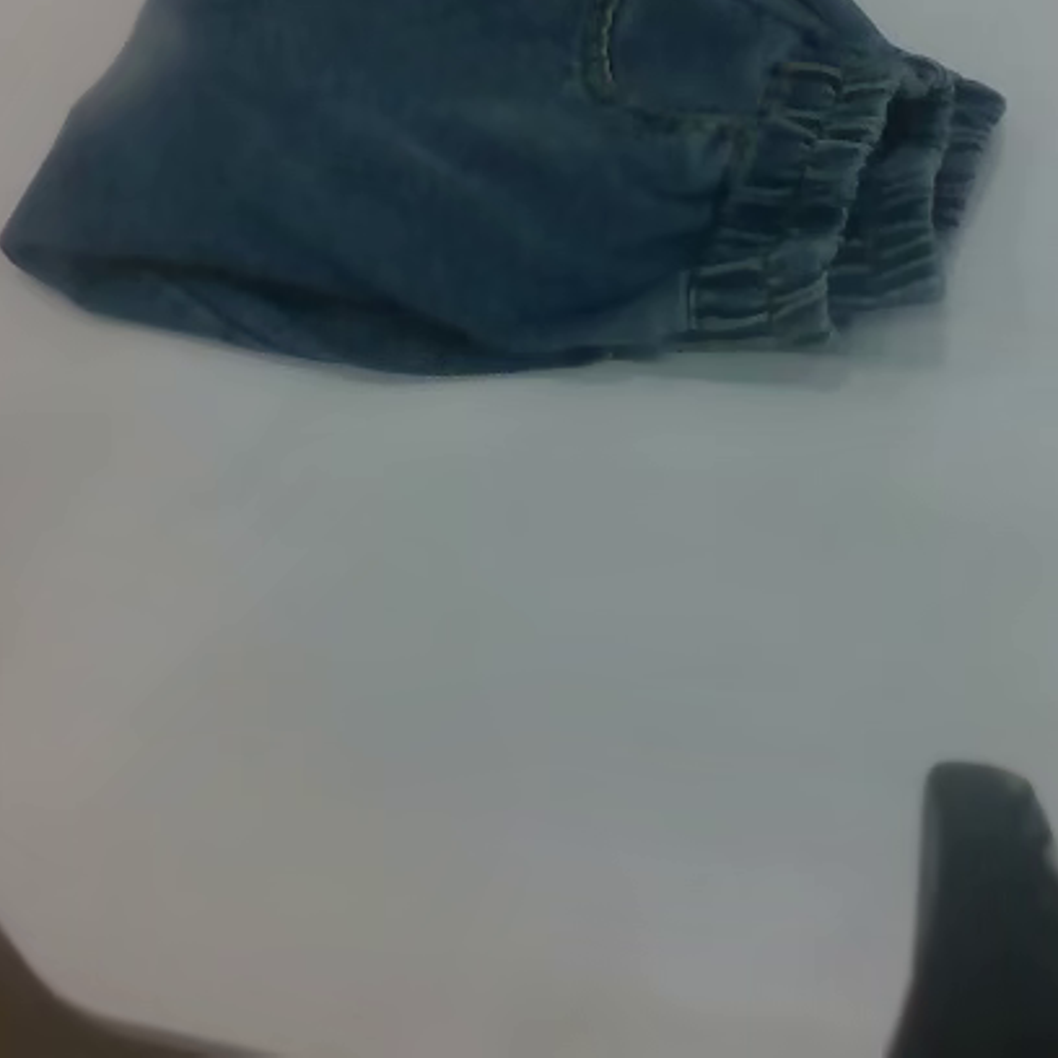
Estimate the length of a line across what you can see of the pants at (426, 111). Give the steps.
Physical span ≈ 31.2 cm
Opposite edges: (135, 27), (944, 262)
Span in pixels = √((944 - 135)² + (262 - 27)²) = 842 px
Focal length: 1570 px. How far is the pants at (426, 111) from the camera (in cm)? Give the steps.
Depth = focal length × physical span / span in pixels = 1570 × 31.2 / 842 = 58.2 cm
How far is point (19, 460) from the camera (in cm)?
49.5
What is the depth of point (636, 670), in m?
0.447
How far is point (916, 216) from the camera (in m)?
0.530
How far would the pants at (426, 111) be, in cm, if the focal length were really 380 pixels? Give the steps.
Depth = focal length × physical span / span in pixels = 380 × 31.2 / 842 = 14.1 cm
